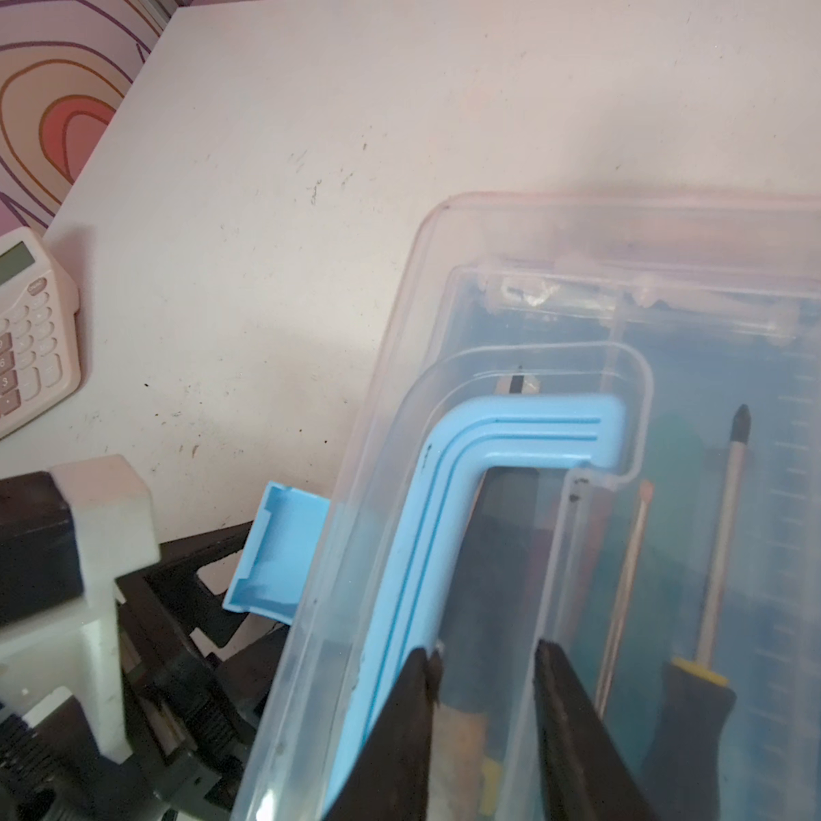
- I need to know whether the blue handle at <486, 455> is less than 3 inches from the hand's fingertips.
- yes
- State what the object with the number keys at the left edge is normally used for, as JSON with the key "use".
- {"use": "doing arithmetic calculations"}
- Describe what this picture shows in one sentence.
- A clear plastic box with a light blue handle, holding screwdrivers and other tools, sits on a white table near a calculator, with dark gripper jaws in the foreground.
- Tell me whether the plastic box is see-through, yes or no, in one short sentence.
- Yes, the plastic box is see-through.
